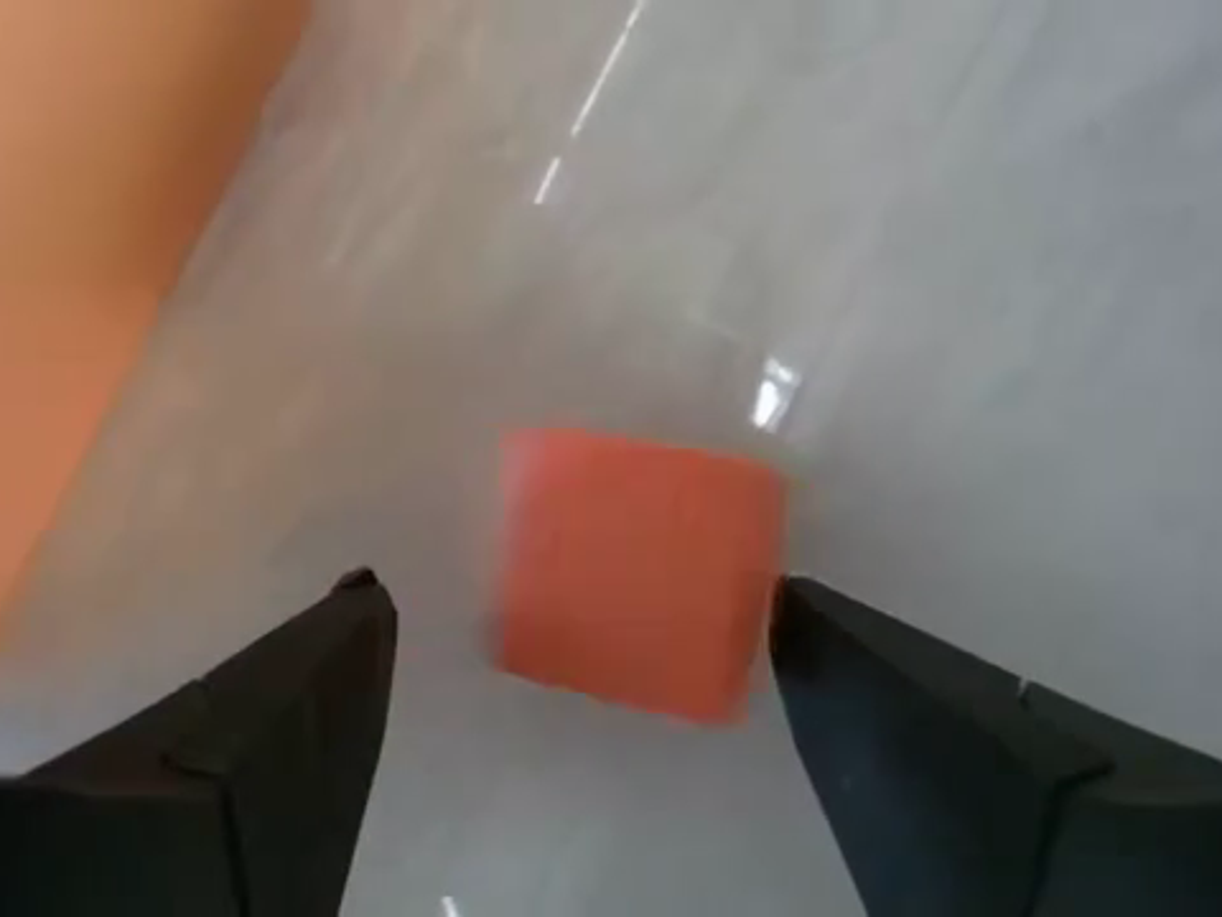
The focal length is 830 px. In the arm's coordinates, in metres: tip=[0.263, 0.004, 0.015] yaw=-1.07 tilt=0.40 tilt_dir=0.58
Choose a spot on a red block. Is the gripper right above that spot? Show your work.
Red block: at (632, 571)
Where the gripper would land: (587, 609)
Offset right in the image ≈ 0.006 m
Offset up in the image ≈ 0.006 m
Image right, in the arm's axes = (cos(yaw), sin(yaw)) = (cos(-1.07), sin(-1.07)) = (0.480, -0.877)
Image up, in the arm's axes = (-sin(yaw), cos(yaw)) = (0.877, 0.480)
Move = offset right × image right + offset up × image up = 0.006 × (0.480, -0.877) + 0.006 × (0.877, 0.480) = (0.008, -0.002) m
Goal = tip + move = (0.263, 0.004) + (0.008, -0.002) = (0.271, 0.002) m
Length of the move = √(0.008² + (-0.002)²) = 0.008 m
Lined up (within 0.02 m)? 0.008 < 0.02, so yes
